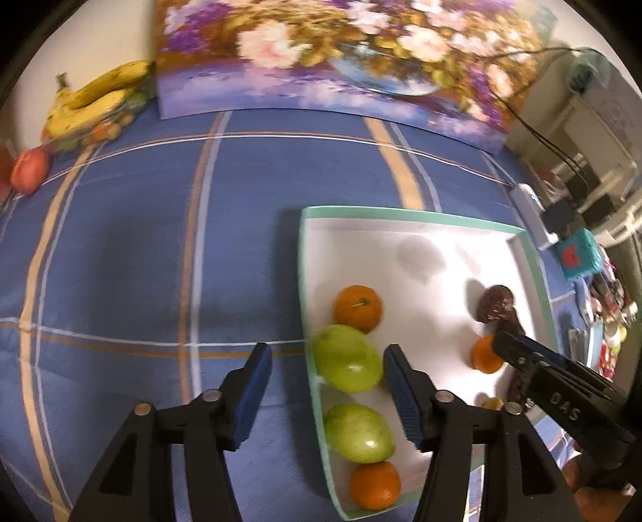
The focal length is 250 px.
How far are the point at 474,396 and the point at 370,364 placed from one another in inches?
5.14

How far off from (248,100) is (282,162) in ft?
0.433

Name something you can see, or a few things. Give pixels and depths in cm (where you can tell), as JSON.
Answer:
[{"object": "green mango", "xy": [347, 358], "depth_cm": 13.4}, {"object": "red fruit", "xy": [30, 170]}, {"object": "orange", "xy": [374, 485], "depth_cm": 11.6}]

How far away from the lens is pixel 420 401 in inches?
2.77

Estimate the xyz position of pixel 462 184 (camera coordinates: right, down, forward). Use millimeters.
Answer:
(188, -133, 279)

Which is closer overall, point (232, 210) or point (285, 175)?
point (232, 210)

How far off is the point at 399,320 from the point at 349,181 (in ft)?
0.464

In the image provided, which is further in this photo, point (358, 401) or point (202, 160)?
point (202, 160)

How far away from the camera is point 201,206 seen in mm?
191

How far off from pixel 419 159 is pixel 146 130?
1.203 feet

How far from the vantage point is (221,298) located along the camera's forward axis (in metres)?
0.171

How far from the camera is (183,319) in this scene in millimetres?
159

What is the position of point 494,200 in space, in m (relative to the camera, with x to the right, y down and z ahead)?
(0.254, -0.122, 0.291)

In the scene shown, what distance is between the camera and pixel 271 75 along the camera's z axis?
22.3 cm

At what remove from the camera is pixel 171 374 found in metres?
0.143

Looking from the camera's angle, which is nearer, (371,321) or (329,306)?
(371,321)

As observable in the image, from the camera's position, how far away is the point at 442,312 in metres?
0.201

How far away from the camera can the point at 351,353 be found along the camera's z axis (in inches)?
5.30
